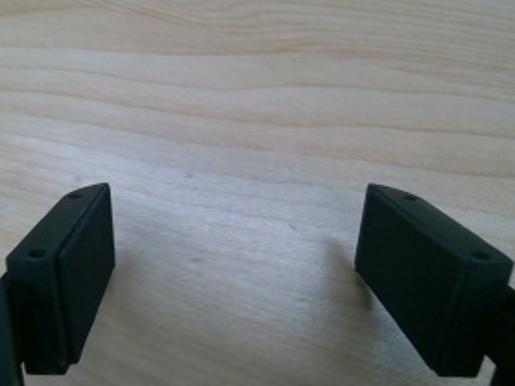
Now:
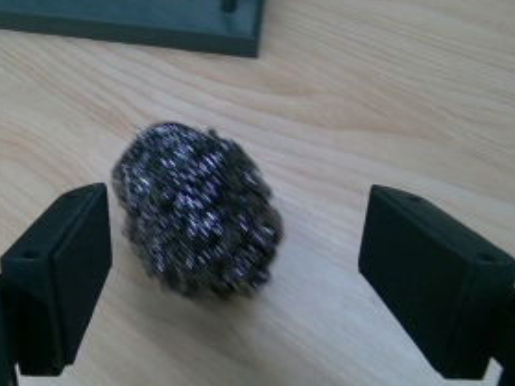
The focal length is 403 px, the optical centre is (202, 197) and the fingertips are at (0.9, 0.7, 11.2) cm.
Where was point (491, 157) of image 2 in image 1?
[159, 10]
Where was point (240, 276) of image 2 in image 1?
out of view
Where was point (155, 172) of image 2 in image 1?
out of view
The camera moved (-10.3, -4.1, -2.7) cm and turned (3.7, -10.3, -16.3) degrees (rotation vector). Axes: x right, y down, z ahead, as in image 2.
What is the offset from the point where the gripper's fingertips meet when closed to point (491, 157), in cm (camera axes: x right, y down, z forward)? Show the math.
Same point in image 1: (159, 10)
Lens distortion: small
Corrected for the turn = (159, 10) rotated by (-3.7, 10.3, 16.3) degrees = (281, 45)
Disparity in x = 281 − 491 = -210 px
Pixels from centre = 281 − 202 = 79 px
Depth = (focal length × move right − pixels from centre × move ahead) ÷ disparity = (403 × (-10.3) − 79 × (-2.7)) ÷ (-210) = (-4150.9 − (-213.3)) ÷ (-210) = -3937.6 ÷ (-210) = 18.8 cm
Right of the camera ≈ 13.7 cm
Down from the camera ≈ -1.9 cm
From the fingertips = (right, down, depth) − fingertips = (13.7, -1.9, 18.8) − (0.9, 0.7, 11.2) = (12.8, -2.6, 7.6) cm
If I closed now, would that point be between the fingertips? no
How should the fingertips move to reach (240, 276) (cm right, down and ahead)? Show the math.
Same point in image 1: out of view, so can't triangulate
Depth by eye ≈ 12.7 cm
Right of the camera = (x − centre x) × depth ÷ focal length = (240 − 202) × 12.7 ÷ 403 = 1.2 cm
Down from the camera = (y − centre y) × depth ÷ focal length = (276 − 197) × 12.7 ÷ 403 = 2.5 cm
From the fingertips = (right, down, depth) − fingertips = (1.2, 2.5, 12.7) − (0.9, 0.7, 11.2) = (0.3, 1.8, 1.5) cm
If I closed now, would that point be between the fingertips? no
